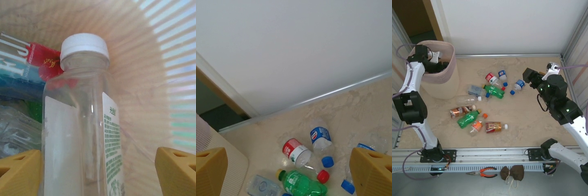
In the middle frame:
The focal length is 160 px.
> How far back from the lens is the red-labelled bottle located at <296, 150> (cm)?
47.7 cm
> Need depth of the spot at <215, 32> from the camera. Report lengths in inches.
23.8 in
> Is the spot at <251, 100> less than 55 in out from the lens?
yes
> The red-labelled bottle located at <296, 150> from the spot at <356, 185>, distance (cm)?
40.3 cm
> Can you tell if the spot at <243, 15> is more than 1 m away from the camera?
no
